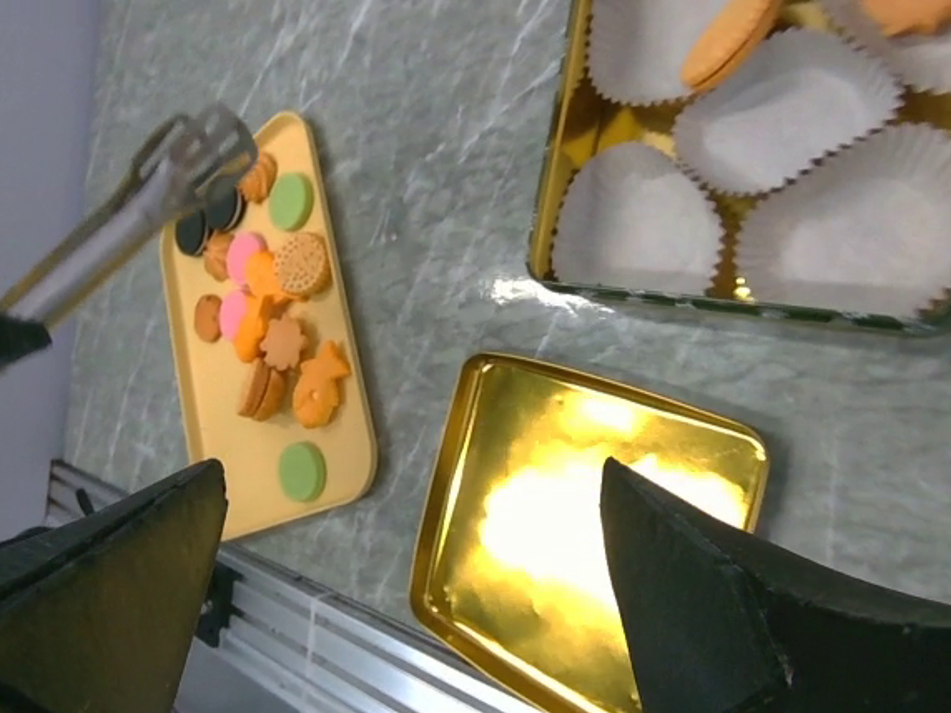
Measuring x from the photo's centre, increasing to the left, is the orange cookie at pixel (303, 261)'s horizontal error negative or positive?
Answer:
positive
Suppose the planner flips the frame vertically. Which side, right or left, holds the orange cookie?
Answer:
left
